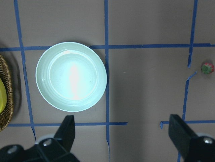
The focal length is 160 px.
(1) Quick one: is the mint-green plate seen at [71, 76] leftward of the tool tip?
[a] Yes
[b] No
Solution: [a] Yes
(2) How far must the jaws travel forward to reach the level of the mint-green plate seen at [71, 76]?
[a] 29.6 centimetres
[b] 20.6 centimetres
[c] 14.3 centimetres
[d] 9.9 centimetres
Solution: [a] 29.6 centimetres
